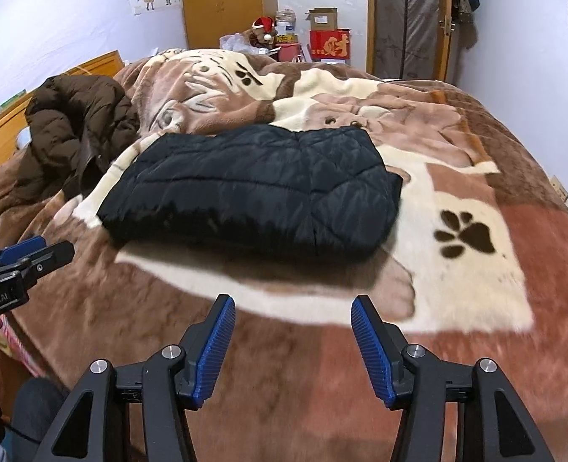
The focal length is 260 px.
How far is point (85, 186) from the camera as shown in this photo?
1.787 ft

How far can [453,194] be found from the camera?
432 mm

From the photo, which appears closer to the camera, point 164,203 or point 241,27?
point 164,203

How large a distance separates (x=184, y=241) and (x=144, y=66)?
34.22 inches

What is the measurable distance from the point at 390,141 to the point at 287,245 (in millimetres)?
452

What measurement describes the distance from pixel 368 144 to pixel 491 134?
504 millimetres

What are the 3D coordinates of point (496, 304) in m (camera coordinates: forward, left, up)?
(0.267, -0.303, -0.104)

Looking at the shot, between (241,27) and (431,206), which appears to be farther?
(241,27)

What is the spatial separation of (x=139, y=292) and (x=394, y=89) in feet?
3.332

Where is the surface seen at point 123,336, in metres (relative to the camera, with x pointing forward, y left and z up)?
(0.295, 0.229, -0.148)

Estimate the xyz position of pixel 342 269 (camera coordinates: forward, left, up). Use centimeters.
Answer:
(36.6, -8.5, -5.5)

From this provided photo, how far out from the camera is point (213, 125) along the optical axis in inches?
27.83

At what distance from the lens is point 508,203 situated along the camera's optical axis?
1.218ft

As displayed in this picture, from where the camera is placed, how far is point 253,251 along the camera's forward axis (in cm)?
40.4

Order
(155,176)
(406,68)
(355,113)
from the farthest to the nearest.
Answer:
(406,68) > (355,113) > (155,176)

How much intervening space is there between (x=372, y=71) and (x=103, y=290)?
3055 millimetres

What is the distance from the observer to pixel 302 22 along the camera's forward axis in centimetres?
204.8

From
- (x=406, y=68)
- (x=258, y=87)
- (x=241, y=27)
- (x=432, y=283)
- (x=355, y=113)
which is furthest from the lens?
(x=406, y=68)

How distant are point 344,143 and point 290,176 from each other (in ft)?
0.421

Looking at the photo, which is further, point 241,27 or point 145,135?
point 241,27

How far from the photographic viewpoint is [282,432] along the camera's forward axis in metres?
0.209

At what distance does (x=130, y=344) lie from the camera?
0.288 meters

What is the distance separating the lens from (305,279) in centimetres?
36.0
